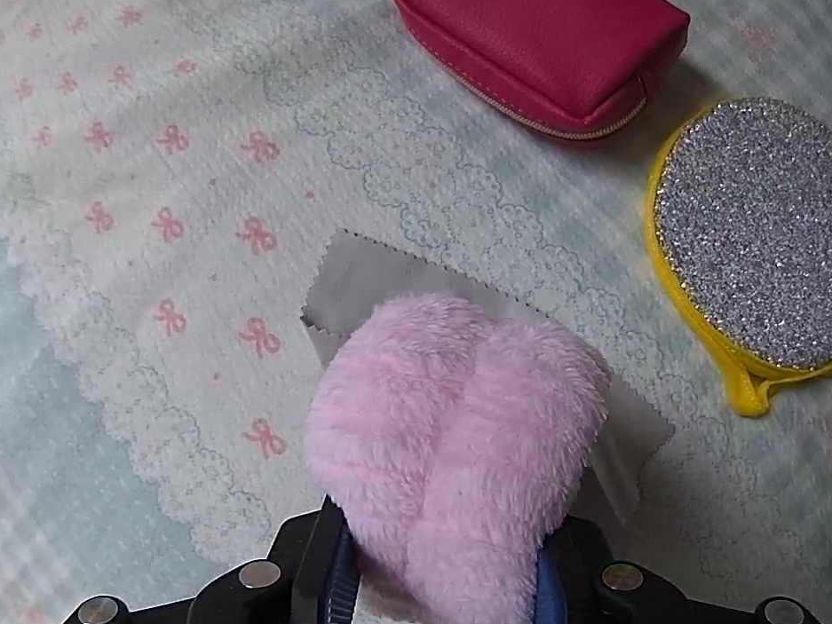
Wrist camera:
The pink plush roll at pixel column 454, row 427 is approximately 4.8 centimetres in width.
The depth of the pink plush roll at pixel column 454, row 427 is 9.0 centimetres.
